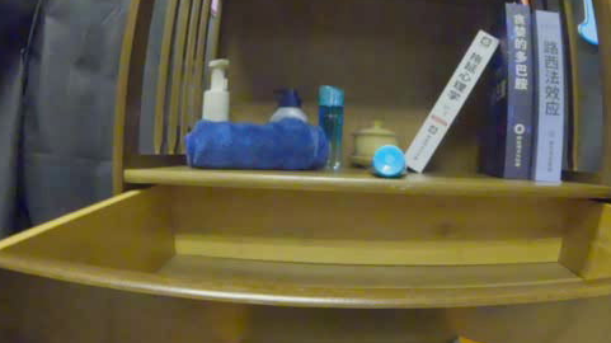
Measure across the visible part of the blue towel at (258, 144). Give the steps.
Real size ≈ 17.3 cm
Edges: (186, 144), (327, 144)
Size in pixels = 327 - 186 = 141 px
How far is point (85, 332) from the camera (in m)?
0.142
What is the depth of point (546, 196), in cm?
40.8
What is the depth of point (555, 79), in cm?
46.1
